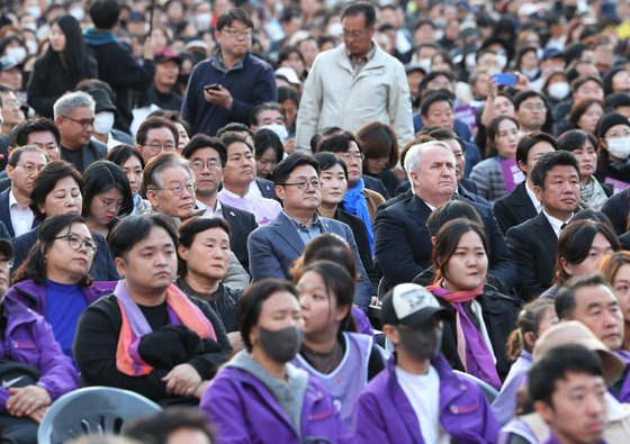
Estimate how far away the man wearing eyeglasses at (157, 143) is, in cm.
1967.2
